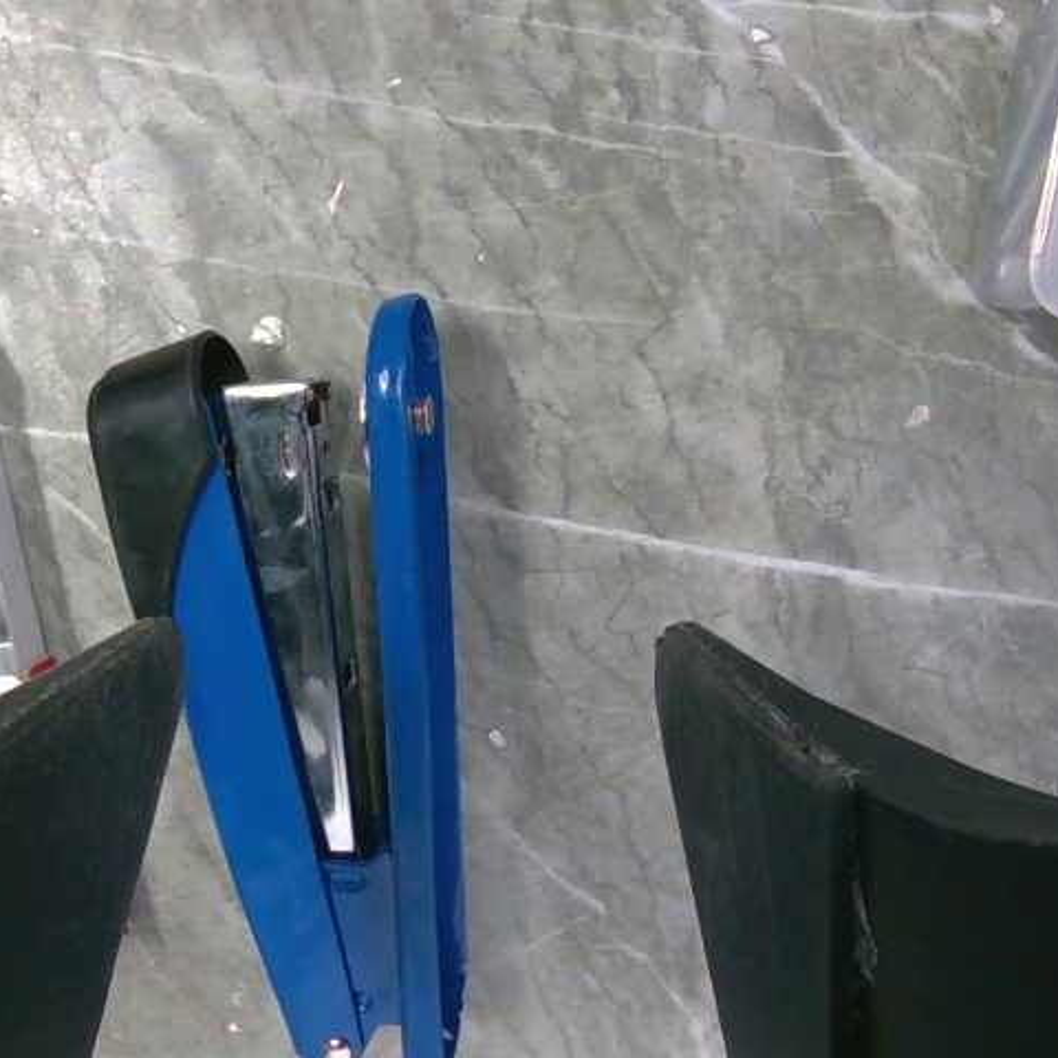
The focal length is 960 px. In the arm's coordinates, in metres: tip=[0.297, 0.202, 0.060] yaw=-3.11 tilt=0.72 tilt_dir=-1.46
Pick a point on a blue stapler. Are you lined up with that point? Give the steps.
Blue stapler: pixel (329, 770)
Going straight down, the gripper lands at: (430, 612)
Offset right in the image: about -0.021 m
Offset up in the image: about -0.033 m
Image right, in the arm's axes = (cos(yaw), sin(yaw)) = (cos(-3.11), sin(-3.11)) = (-1.000, -0.032)
Image up, in the arm's axes = (-sin(yaw), cos(yaw)) = (0.032, -1.000)
Move = offset right * image right + offset up * image up = -0.021 * (-1.000, -0.032) + (-0.033) * (0.032, -1.000) = (0.020, 0.034) m
Target = tip + move = (0.297, 0.202) + (0.020, 0.034) = (0.317, 0.236) m
Distance to move = sqrt(0.020^2 + 0.034^2) = 0.039 m
Lined up (within 0.02 m)? 0.039 >= 0.02, so no
